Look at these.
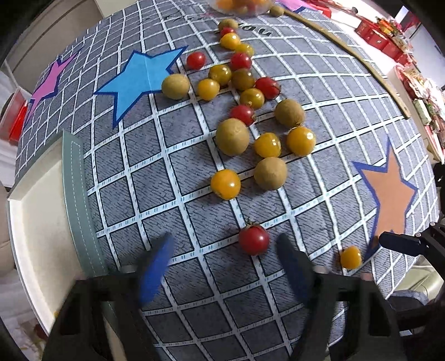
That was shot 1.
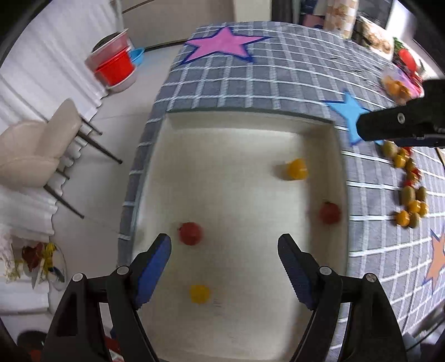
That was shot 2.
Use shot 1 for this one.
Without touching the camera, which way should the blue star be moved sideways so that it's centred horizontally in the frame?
Right.
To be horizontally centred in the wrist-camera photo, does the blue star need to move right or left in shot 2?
Left.
